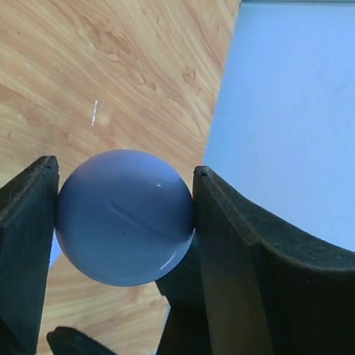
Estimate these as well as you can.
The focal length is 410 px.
Not the length, the width: how wide is the round lavender charging case at column 124, row 218? Tell me briefly.
Answer:
Close to 4.6 cm.
i need the depth for the round lavender charging case at column 124, row 218
Tell me briefly.
Answer:
The camera is 13.2 cm from the round lavender charging case at column 124, row 218.
